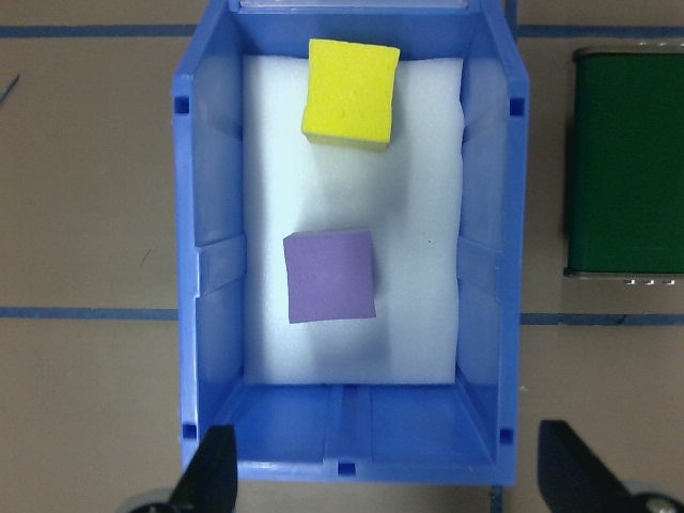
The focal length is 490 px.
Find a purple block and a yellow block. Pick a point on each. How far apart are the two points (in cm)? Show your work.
Purple block: at (328, 264), depth ≈ 33.3 cm
Yellow block: at (347, 109), depth ≈ 32.0 cm
Gap across the image ≈ 10.1 cm
Depth gap = 33.3 - 32.0 = 1.3 cm
Distance = sqrt(gap across the image^2 + depth gap^2) = sqrt(10.1^2 + 1.3^2) = 10.2 cm
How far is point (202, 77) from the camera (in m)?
0.29
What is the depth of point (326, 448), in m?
0.31
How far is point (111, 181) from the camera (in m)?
0.42
